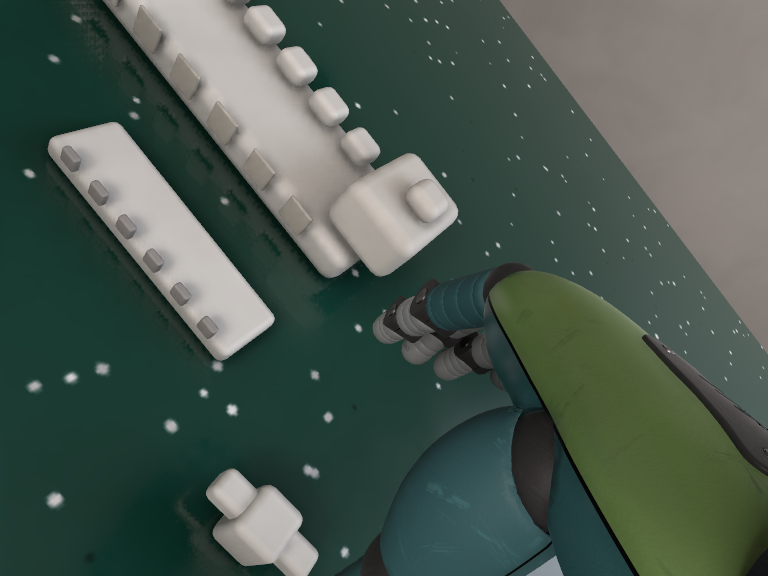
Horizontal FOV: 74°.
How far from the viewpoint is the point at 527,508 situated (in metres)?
0.091

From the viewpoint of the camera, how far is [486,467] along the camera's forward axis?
9.3cm

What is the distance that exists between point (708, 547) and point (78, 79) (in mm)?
395

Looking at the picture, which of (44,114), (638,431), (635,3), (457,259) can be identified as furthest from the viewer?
(635,3)

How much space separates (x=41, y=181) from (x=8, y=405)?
0.128 m

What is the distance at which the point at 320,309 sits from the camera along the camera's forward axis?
36.6 centimetres

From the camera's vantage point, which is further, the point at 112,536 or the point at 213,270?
the point at 213,270

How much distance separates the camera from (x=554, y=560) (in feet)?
1.295

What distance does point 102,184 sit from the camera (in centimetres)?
29.3

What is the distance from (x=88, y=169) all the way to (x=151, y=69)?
0.390 feet

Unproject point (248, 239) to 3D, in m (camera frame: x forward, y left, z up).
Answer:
(0.355, 0.094, 0.034)

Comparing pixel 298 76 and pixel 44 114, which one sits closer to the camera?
pixel 44 114

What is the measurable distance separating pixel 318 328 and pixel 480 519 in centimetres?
27.3

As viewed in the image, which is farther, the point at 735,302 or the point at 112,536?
the point at 735,302

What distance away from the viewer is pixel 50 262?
0.899ft

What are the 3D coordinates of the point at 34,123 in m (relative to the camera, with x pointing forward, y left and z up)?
(0.301, 0.206, 0.097)

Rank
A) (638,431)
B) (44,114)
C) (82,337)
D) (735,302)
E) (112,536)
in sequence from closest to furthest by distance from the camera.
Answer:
1. (638,431)
2. (112,536)
3. (82,337)
4. (44,114)
5. (735,302)

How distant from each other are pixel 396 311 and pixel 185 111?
263mm

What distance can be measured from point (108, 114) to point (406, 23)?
42.1cm

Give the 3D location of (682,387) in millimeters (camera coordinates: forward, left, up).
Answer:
(89, -52, -17)

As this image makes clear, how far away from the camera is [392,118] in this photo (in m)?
0.524

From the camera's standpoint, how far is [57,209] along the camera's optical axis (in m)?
0.288

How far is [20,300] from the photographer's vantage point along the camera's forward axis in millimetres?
258
